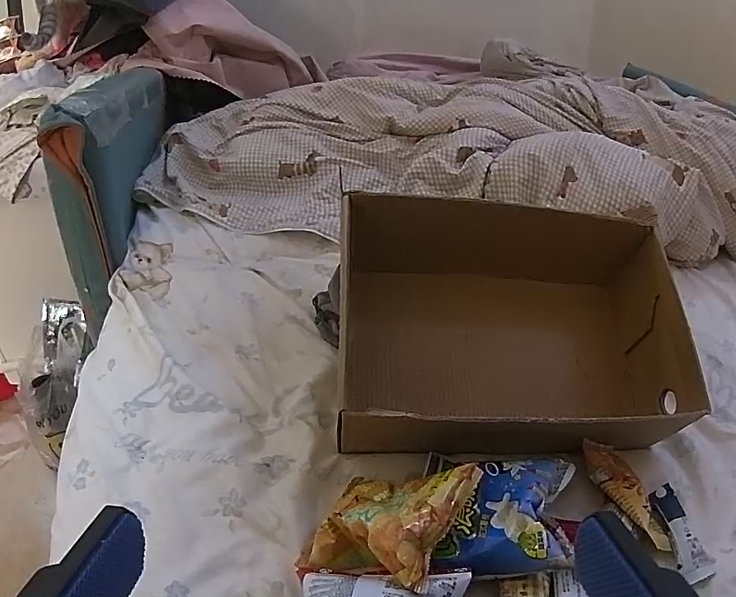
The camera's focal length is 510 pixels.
(1) Pixel (635, 6) and pixel (523, 573): which is further from the camera?
Solution: pixel (635, 6)
(2) Pixel (721, 380) and pixel (33, 86): which is further from the camera?
Solution: pixel (33, 86)
(3) Pixel (466, 165) and pixel (329, 588): which is further from the camera?
Solution: pixel (466, 165)
(4) Tell me the distance from the viewpoint to pixel (443, 392). Report lengths in m.
Solution: 0.41
(5) How far from pixel (466, 165) is pixel (523, 573) in m?
Solution: 0.57
(6) If I drew a straight line from pixel (635, 6) to pixel (443, 392), how long would it be in m?
Solution: 1.80
